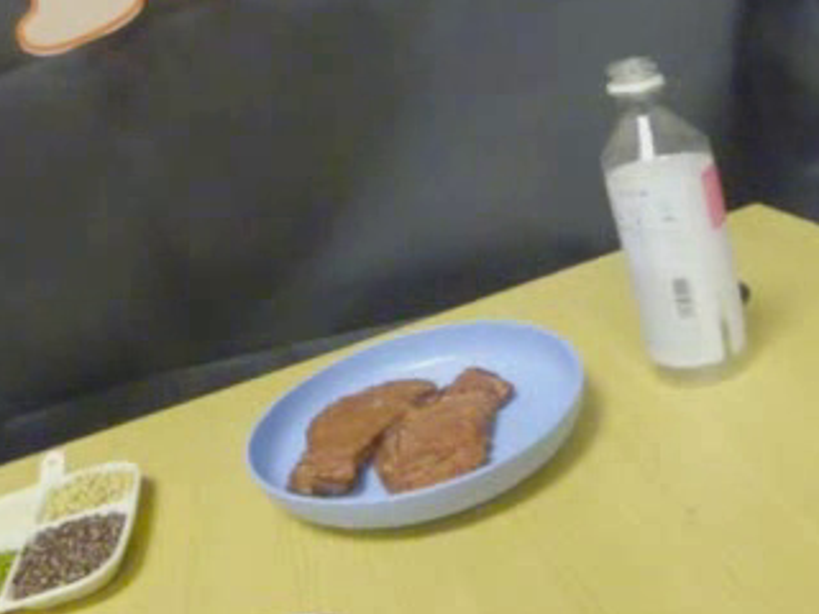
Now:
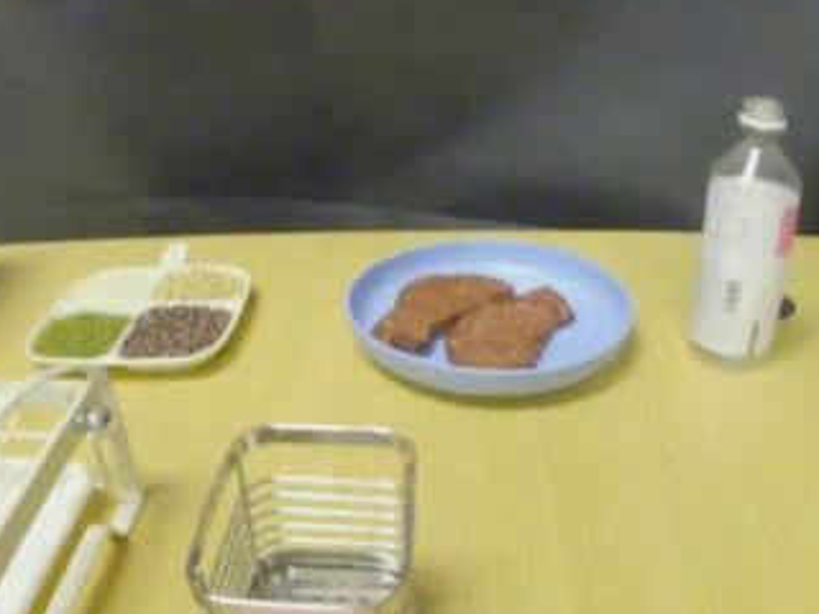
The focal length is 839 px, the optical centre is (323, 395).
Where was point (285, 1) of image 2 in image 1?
[91, 151]
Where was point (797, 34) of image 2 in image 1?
[626, 7]
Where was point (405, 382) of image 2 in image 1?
[344, 532]
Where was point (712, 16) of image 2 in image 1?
[536, 20]
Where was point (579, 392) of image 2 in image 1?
[552, 471]
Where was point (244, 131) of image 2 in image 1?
[91, 303]
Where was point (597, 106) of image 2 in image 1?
[448, 161]
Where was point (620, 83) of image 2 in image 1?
[462, 128]
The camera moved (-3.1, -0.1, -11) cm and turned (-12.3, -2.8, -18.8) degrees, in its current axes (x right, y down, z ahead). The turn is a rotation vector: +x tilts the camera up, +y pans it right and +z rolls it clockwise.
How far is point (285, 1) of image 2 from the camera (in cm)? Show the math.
Match in image 1: (91, 151)
Lens distortion: too large to triangulate
Estimated depth ~ 76.9 cm
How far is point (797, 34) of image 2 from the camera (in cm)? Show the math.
Match in image 1: (626, 7)
Lens distortion: too large to triangulate
Estimated depth ~ 66.0 cm
